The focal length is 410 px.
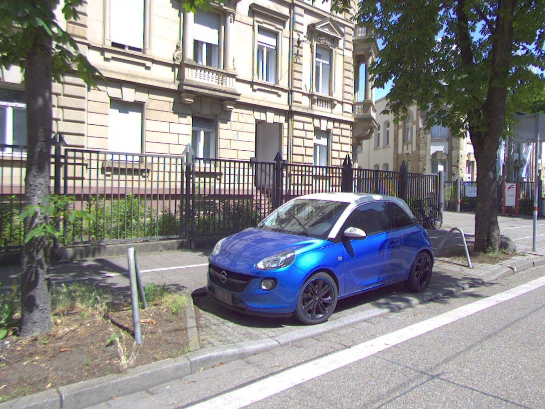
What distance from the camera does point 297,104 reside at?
1854cm

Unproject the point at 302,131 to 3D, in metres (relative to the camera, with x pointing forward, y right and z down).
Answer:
(18.74, 1.38, -3.19)

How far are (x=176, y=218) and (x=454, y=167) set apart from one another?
24504mm

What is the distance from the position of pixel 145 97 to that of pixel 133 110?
1.96 feet

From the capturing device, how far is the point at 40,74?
3.67 meters

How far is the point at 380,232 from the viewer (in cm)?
567

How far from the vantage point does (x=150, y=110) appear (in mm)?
14557

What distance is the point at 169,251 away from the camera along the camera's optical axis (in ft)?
28.6

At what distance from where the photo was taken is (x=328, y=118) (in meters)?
19.8

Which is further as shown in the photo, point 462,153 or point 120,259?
point 462,153

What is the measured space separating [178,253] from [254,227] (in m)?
3.08

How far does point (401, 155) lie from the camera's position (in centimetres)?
3224

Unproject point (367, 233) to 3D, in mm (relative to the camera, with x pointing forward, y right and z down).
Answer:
(5517, 1286, 381)

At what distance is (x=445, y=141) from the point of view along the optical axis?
28.6 meters

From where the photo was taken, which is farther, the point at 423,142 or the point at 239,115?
the point at 423,142

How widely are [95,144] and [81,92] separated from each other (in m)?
1.57

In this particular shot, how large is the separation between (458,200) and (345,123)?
30.6ft

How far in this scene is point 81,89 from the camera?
1299 cm

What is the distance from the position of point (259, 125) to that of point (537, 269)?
1397 centimetres

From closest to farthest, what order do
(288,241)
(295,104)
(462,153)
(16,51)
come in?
(16,51) → (288,241) → (295,104) → (462,153)

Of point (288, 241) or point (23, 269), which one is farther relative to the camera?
point (23, 269)

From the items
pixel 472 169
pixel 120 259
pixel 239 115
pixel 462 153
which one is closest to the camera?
pixel 120 259

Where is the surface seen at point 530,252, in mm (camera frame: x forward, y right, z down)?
(9679, 6172, 1111)
